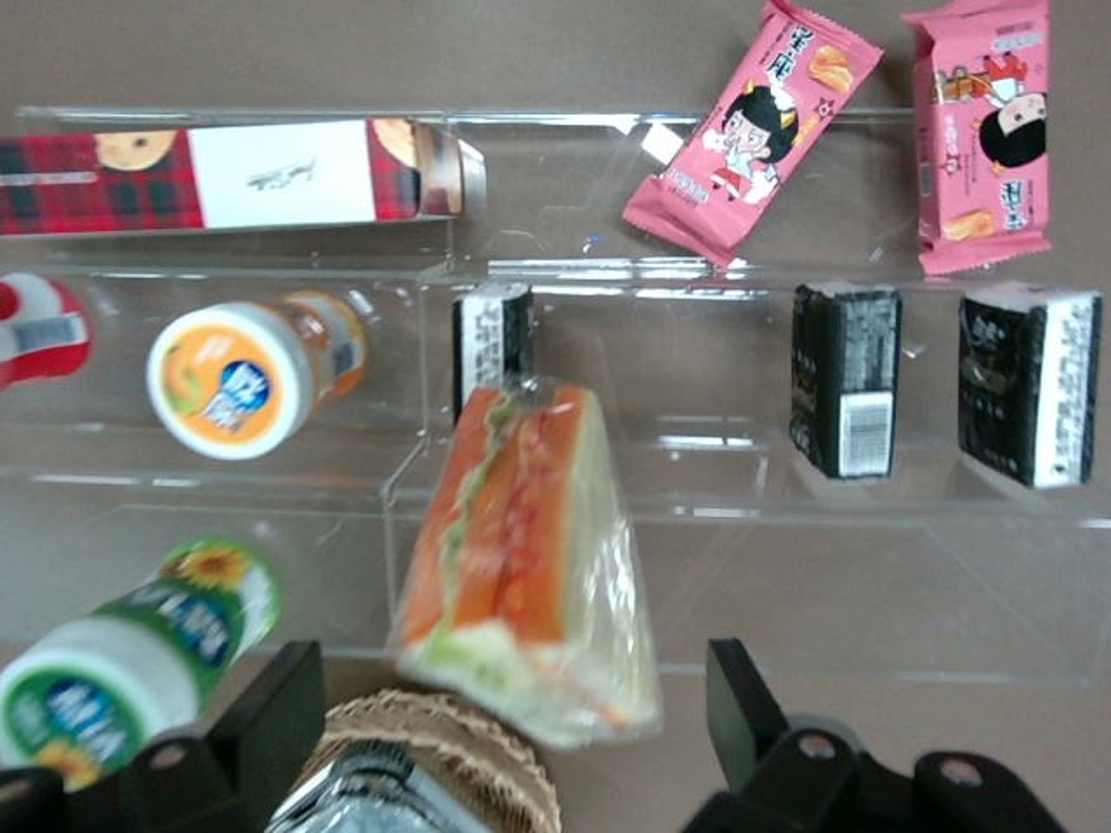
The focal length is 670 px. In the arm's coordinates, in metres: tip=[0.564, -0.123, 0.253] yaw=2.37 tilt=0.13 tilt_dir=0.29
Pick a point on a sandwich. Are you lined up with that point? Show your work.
Sandwich: pixel (523, 563)
Spot straight below the gripper: (521, 645)
Error right in the picture: about -0.002 m
Error up in the picture: about 0.011 m
Picture right, in the arm's axes = (cos(yaw), sin(yaw)) = (cos(2.37), sin(2.37)) = (-0.717, 0.697)
Picture up, in the arm's axes = (-sin(yaw), cos(yaw)) = (-0.697, -0.717)
Move = error right * picture right + error up * picture up = -0.002 * (-0.717, 0.697) + 0.011 * (-0.697, -0.717) = (-0.006, -0.009) m
New position = tip + move = (0.564, -0.123) + (-0.006, -0.009) = (0.558, -0.132) m
Length of the move = sqrt((-0.006)^2 + (-0.009)^2) = 0.011 m
Lined up (within 0.02 m)? 0.011 < 0.02, so yes
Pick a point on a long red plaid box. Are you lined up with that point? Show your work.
Long red plaid box: pixel (228, 174)
Spot straight below the gripper: (521, 645)
Error right in the picture: about -0.135 m
Error up in the picture: about 0.124 m
Picture right, in the arm's axes = (cos(yaw), sin(yaw)) = (cos(2.37), sin(2.37)) = (-0.717, 0.697)
Picture up, in the arm's axes = (-sin(yaw), cos(yaw)) = (-0.697, -0.717)
Move = error right * picture right + error up * picture up = -0.135 * (-0.717, 0.697) + 0.124 * (-0.697, -0.717) = (0.010, -0.183) m
New position = tip + move = (0.564, -0.123) + (0.010, -0.183) = (0.574, -0.306) m
Length of the move = sqrt(0.010^2 + (-0.183)^2) = 0.183 m
Lined up (within 0.02 m)? 0.183 >= 0.02, so no
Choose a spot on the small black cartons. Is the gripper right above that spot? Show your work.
Small black cartons: pixel (846, 380)
Spot straight below the gripper: (521, 645)
Error right in the picture: about 0.109 m
Error up in the picture: about 0.040 m
Picture right, in the arm's axes = (cos(yaw), sin(yaw)) = (cos(2.37), sin(2.37)) = (-0.717, 0.697)
Picture up, in the arm's axes = (-sin(yaw), cos(yaw)) = (-0.697, -0.717)
Move = error right * picture right + error up * picture up = 0.109 * (-0.717, 0.697) + 0.040 * (-0.697, -0.717) = (-0.106, 0.047) m
New position = tip + move = (0.564, -0.123) + (-0.106, 0.047) = (0.458, -0.076) m
Length of the move = sqrt((-0.106)^2 + 0.047^2) = 0.116 m
Lined up (within 0.02 m)? 0.116 >= 0.02, so no
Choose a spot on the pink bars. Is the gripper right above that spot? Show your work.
Pink bars: pixel (750, 137)
Spot straight below the gripper: (521, 645)
Error right in the picture: about 0.086 m
Error up in the picture: about 0.138 m
Picture right, in the arm's axes = (cos(yaw), sin(yaw)) = (cos(2.37), sin(2.37)) = (-0.717, 0.697)
Picture up, in the arm's axes = (-sin(yaw), cos(yaw)) = (-0.697, -0.717)
Move = error right * picture right + error up * picture up = 0.086 * (-0.717, 0.697) + 0.138 * (-0.697, -0.717) = (-0.158, -0.039) m
New position = tip + move = (0.564, -0.123) + (-0.158, -0.039) = (0.406, -0.162) m
Length of the move = sqrt((-0.158)^2 + (-0.039)^2) = 0.163 m
Lined up (within 0.02 m)? 0.163 >= 0.02, so no
